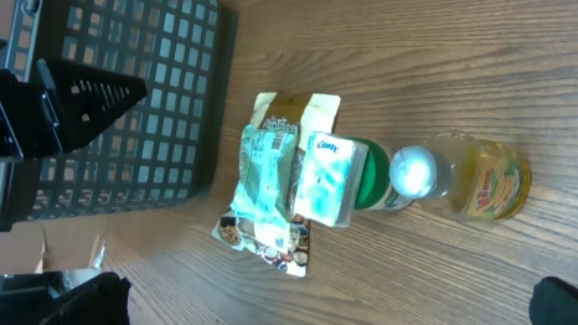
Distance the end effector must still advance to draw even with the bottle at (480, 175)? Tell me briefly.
Roughly 6.3in ahead of the tips.
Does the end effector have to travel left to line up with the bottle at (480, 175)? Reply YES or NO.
NO
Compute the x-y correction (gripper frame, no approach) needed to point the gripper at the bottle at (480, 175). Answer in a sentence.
You'd move 3.6in to the right and 2.1in down.
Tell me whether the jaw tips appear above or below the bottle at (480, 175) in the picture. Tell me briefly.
The jaw tips appear below the bottle at (480, 175) in the picture.
